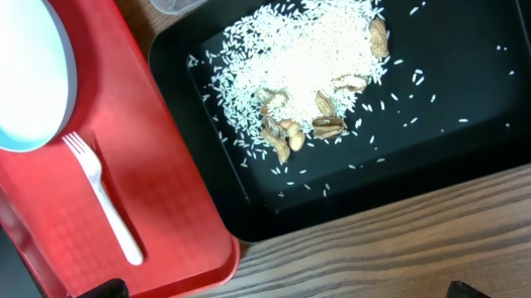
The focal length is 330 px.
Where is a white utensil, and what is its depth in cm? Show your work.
Location: (88, 160)
Edge pixels: (72, 134), (141, 263)
Apparent size = √((141 - 72)² + (263 - 134)²) = 146 px
True size ≈ 15.8 cm
Depth = focal length × true size / apparent size = 330 × 15.8 / 146 = 35.7 cm
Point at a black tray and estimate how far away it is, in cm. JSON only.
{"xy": [528, 109], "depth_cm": 23.2}
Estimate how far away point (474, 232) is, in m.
0.270
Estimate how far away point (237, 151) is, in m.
0.302
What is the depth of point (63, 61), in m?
0.298
